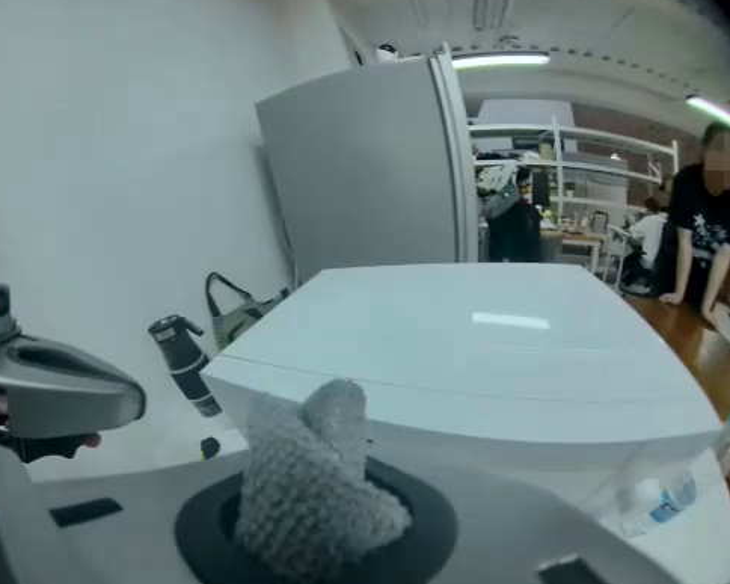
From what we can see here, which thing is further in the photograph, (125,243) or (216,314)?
(216,314)

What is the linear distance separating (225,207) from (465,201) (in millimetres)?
682

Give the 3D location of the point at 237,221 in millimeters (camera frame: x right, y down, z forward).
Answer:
(-388, -234, 635)

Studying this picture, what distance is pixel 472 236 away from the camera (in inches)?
25.18

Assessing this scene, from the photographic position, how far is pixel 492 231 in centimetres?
166.0

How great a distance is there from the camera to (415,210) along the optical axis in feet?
2.111

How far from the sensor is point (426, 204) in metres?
0.632

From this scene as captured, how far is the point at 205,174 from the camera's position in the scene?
53.0 cm

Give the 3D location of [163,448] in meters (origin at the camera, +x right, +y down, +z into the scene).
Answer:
(-0.451, 0.350, 0.315)

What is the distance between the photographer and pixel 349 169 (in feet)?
2.035

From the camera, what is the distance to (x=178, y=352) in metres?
0.348

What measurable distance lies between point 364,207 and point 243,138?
1.671 feet

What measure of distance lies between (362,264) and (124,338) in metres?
0.665

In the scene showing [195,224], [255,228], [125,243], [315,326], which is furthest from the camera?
[255,228]

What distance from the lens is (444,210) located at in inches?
24.85

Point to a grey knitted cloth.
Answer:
(320, 471)

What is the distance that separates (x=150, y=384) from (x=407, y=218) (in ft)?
2.578

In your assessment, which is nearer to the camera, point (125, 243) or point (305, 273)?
point (125, 243)
